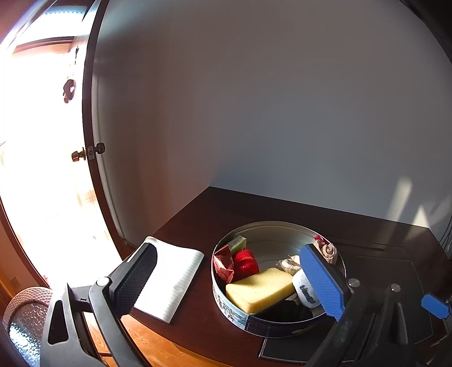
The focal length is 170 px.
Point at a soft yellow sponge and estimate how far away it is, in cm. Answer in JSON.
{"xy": [253, 293], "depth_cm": 22.8}
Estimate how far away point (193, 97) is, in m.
0.623
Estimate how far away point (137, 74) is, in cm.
65.4
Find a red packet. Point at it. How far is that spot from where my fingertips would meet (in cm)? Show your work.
Where the fingertips would meet: pixel (226, 238), depth ≈ 13.1 cm
Red packet: pixel (223, 264), depth ≈ 27.7 cm
Ahead = object depth − fingertip depth = 27.7 − 13.1 = 14.6 cm
Right of the fingertips ≈ -0.6 cm
Down from the fingertips ≈ 8.5 cm
Distance = √(ahead² + right² + down²) = √(14.6² + (-0.6)² + 8.5²) = 16.9 cm
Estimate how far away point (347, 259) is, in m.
0.358
